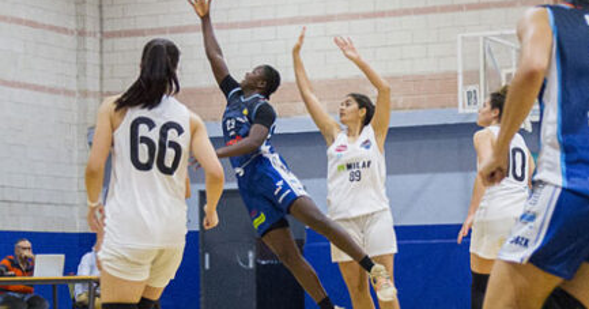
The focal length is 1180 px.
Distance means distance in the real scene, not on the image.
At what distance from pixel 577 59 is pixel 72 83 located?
16.6m

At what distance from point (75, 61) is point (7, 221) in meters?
3.02

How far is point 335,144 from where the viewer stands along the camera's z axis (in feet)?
27.2

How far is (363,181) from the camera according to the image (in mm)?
8074

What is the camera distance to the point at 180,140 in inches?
216

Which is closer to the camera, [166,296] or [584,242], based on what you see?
[584,242]

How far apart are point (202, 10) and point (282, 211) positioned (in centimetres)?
151

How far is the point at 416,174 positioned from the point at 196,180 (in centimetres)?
382

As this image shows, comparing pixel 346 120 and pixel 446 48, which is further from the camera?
pixel 446 48

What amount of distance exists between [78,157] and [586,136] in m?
16.6

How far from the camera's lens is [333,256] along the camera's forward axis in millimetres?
7884

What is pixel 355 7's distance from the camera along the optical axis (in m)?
18.3

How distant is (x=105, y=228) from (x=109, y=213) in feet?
0.30

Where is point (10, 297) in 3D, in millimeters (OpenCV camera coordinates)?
(-3459, 1737, 14502)

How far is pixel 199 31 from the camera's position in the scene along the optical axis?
1924cm

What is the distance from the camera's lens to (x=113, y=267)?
5382mm

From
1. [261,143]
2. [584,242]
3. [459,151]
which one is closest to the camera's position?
[584,242]

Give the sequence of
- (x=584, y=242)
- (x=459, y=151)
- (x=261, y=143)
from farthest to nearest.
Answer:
1. (x=459, y=151)
2. (x=261, y=143)
3. (x=584, y=242)

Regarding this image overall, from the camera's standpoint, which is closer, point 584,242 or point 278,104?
point 584,242

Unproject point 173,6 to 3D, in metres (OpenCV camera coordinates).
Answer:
(-1.98, -2.43, 19.36)

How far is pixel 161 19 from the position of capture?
63.9ft

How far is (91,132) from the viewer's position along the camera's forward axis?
772 inches

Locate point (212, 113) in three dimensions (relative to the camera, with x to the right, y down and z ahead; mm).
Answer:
(-1312, -657, 19028)
